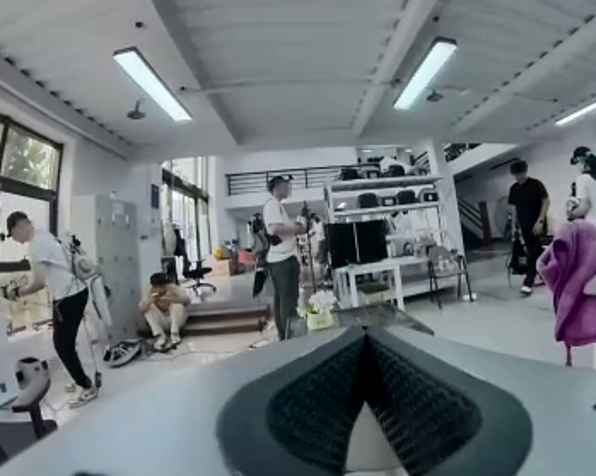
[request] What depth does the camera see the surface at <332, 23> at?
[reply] about 1.77 m
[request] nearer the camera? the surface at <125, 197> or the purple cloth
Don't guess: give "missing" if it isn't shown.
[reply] the purple cloth
